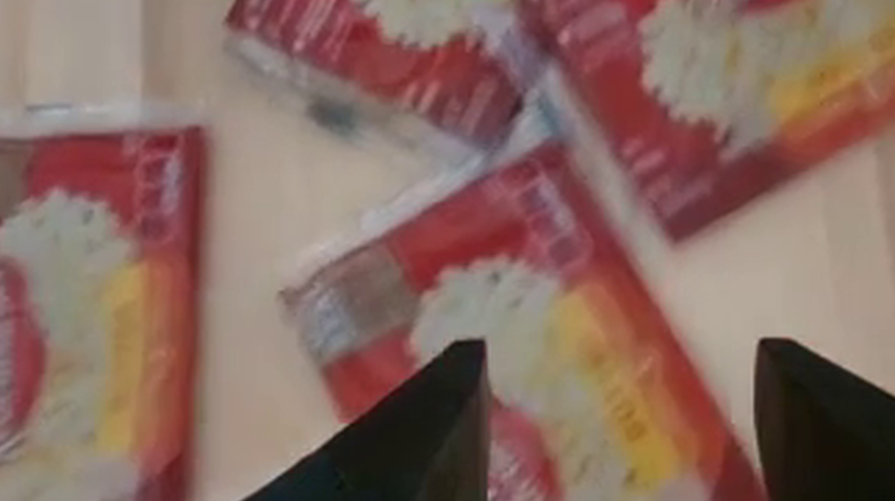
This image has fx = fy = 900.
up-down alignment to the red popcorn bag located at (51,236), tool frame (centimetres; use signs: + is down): 5.5
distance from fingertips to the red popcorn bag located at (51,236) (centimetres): 26.0
